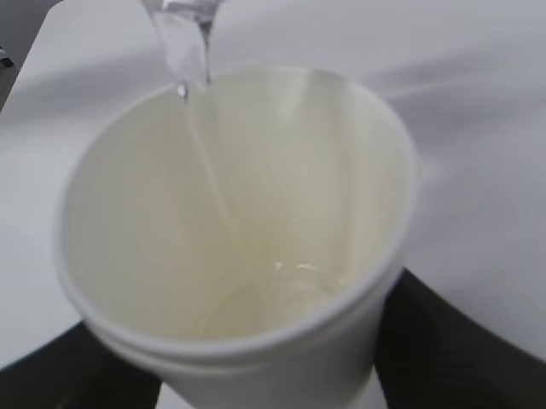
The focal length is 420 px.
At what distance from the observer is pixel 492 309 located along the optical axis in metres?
0.19

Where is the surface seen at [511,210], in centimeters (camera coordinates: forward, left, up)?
(22.6, -12.7, -1.2)

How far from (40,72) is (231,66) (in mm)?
224

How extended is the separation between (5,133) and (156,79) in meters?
0.14

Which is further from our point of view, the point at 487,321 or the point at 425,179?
the point at 425,179

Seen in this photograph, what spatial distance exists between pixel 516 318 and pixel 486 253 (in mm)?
35

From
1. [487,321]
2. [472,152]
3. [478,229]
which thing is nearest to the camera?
[487,321]

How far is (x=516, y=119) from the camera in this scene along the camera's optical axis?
0.27m

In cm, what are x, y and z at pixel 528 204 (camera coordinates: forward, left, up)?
(22.7, -13.6, -0.8)

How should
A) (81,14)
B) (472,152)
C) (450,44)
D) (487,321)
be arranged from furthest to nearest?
(81,14) > (450,44) > (472,152) > (487,321)

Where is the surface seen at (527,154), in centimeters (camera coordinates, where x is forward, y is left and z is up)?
(25.0, -15.0, 2.1)

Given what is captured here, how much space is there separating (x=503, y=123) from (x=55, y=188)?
31.4 cm

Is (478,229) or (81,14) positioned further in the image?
(81,14)

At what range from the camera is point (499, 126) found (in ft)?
0.89

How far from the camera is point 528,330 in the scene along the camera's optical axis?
184 mm

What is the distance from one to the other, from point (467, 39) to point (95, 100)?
0.33m

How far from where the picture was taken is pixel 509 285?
0.20 m

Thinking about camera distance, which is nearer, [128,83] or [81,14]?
[128,83]

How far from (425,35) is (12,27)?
842 mm

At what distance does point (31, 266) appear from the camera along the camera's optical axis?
0.26 meters

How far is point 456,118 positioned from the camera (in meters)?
0.28

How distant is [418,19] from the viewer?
1.238ft

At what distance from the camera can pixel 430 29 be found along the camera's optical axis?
0.36m
